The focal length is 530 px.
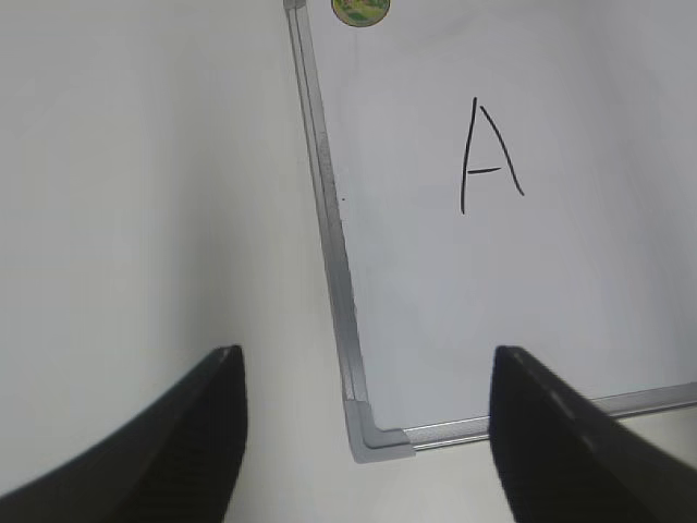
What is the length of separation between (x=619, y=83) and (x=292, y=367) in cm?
37.0

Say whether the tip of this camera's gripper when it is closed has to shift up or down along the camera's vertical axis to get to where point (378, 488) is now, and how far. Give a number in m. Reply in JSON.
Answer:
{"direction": "down", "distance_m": 0.146}

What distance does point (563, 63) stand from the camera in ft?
1.559

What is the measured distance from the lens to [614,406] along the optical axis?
1.331ft

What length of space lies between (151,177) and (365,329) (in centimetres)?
22.4

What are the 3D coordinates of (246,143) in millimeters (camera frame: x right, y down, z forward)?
(-92, -90, 467)

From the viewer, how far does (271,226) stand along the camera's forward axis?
1.470 feet

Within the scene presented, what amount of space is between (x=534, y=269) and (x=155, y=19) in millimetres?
407

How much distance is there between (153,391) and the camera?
0.415 m

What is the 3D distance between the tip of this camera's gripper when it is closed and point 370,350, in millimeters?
302

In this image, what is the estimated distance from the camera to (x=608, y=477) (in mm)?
70

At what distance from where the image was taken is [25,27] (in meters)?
0.499

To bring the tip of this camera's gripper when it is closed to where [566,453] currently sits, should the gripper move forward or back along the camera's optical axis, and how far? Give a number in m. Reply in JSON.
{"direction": "back", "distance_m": 0.039}

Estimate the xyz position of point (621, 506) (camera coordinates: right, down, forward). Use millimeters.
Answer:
(32, 31, 65)

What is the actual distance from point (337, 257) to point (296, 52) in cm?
19.4

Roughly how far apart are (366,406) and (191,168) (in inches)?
9.75

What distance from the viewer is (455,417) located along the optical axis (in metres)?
0.404

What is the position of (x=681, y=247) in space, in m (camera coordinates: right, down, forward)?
(0.266, 0.001, 0.436)

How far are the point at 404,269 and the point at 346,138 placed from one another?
0.125 m

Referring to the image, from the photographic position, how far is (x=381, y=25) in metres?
0.489

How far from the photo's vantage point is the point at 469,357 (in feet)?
1.363

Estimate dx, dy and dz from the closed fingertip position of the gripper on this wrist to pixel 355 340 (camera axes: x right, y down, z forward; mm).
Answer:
(1, 41, 300)
